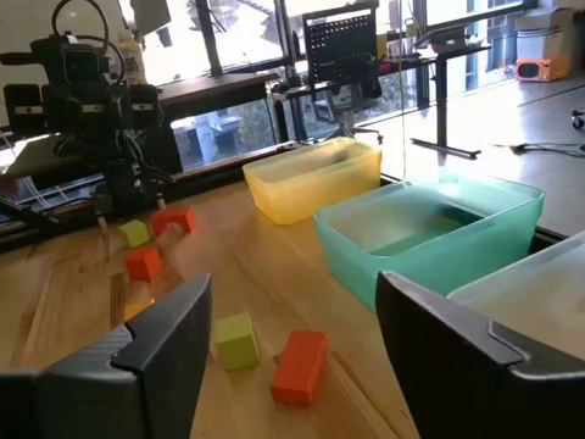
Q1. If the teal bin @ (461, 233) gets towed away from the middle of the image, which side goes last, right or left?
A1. Left

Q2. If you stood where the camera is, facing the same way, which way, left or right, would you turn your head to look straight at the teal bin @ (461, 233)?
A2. Right

